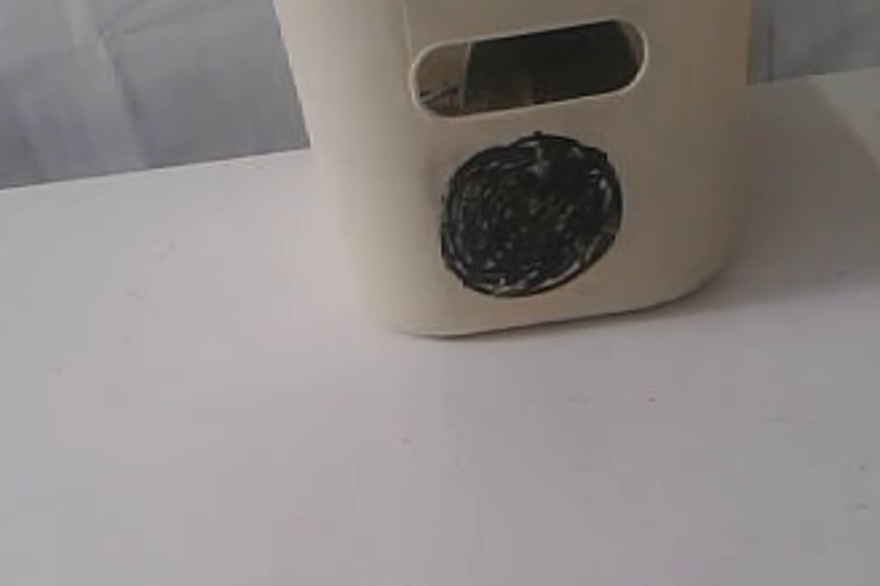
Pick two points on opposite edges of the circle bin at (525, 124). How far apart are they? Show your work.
Physical size ≈ 15.8 cm
Edges: (303, 103), (744, 103)
Size in the image = 744 - 303 = 441 px
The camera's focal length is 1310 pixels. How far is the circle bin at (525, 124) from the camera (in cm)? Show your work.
Depth = focal length × physical size / size in the image = 1310 × 15.8 / 441 = 46.9 cm
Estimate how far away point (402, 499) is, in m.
0.435
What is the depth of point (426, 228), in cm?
47.6
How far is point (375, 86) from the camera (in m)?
0.442
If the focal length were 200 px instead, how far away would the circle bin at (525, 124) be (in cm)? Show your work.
Depth = focal length × physical size / size in the image = 200 × 15.8 / 441 = 7.2 cm
